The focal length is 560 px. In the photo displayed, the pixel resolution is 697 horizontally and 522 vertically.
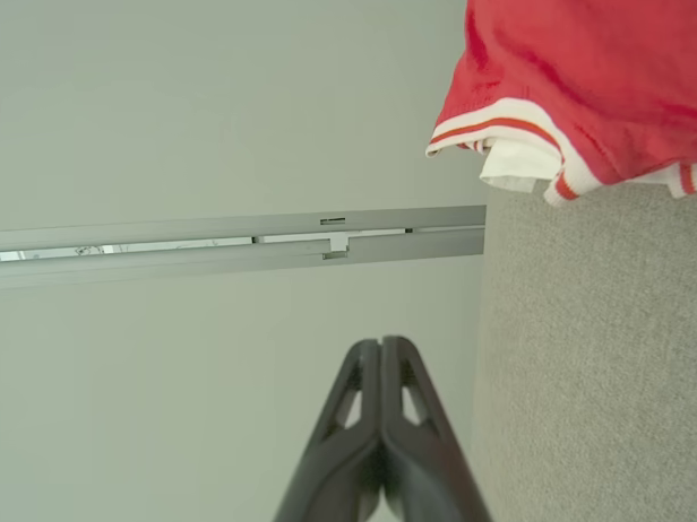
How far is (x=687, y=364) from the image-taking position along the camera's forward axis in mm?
203

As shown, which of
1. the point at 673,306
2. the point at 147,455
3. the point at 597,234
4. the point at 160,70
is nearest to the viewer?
the point at 673,306

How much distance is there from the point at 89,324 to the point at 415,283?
1.594 feet

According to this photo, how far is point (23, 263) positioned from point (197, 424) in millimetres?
351

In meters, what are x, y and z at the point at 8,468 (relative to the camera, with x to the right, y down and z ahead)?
(-0.562, 0.343, 0.893)

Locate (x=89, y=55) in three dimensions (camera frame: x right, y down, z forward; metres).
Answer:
(-0.320, -0.253, 0.712)

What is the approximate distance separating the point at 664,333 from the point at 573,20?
0.123 m

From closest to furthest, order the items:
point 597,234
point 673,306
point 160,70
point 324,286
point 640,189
point 673,306
point 640,189
point 597,234
point 160,70
point 324,286

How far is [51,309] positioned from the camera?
0.810m

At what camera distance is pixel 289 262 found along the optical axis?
0.810m

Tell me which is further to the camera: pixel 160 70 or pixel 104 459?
pixel 104 459

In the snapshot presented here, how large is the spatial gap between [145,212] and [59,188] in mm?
115

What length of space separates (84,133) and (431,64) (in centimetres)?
45.8

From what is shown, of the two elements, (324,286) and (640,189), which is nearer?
(640,189)

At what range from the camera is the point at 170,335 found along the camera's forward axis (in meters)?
0.835

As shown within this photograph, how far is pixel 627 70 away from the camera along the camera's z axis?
6.77 inches

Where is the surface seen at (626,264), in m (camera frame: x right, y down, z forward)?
(0.123, 0.002, 0.243)

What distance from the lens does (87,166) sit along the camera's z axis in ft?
2.472

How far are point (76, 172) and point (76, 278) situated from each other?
0.151 m

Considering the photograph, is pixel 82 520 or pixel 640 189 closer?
pixel 640 189

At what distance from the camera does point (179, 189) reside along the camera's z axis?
0.770 metres

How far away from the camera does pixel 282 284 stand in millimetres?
820

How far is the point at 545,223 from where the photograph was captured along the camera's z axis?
32.9cm
